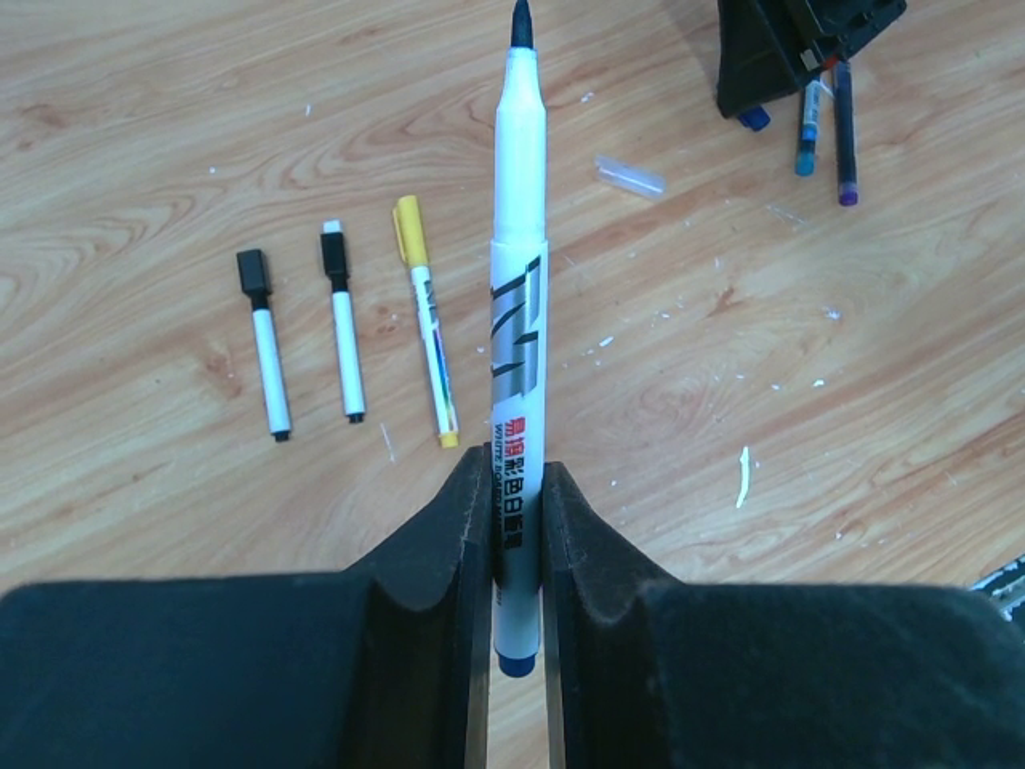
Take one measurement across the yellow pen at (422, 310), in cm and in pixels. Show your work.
Physical size ≈ 13.9 cm
Edge pixels: (403, 198), (447, 446)
Size in the image = √((447 - 403)² + (446 - 198)²) = 252 px
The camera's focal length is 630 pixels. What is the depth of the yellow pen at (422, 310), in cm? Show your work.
Depth = focal length × physical size / size in the image = 630 × 13.9 / 252 = 34.8 cm
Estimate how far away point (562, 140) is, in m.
0.371
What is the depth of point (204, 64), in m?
0.362
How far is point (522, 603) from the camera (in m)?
0.127
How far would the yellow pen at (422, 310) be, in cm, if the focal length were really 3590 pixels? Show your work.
Depth = focal length × physical size / size in the image = 3590 × 13.9 / 252 = 198.0 cm
